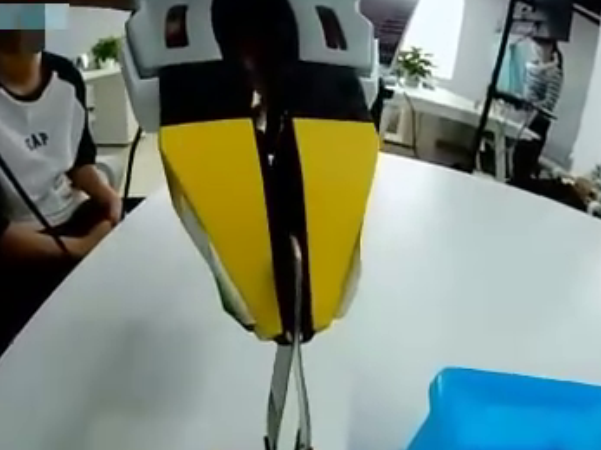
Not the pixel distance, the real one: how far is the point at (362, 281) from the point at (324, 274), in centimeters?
They're about 20 centimeters apart.
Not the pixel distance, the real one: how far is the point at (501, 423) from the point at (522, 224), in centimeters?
They're about 37 centimeters apart.
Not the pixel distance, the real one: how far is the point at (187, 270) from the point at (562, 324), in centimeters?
They're about 31 centimeters apart.
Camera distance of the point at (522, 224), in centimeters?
Its depth is about 43 centimeters.
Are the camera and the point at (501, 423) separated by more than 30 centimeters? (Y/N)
N
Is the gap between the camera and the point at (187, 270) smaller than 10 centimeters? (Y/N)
N
